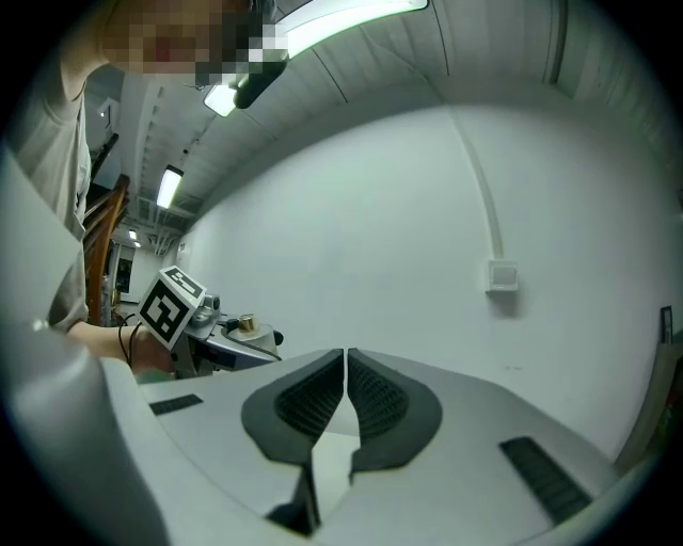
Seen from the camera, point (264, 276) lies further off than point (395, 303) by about 0.308 m.
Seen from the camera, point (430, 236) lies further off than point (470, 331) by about 0.097 m.
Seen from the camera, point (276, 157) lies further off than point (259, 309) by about 0.236 m.
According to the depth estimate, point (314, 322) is 0.603 m from the camera.
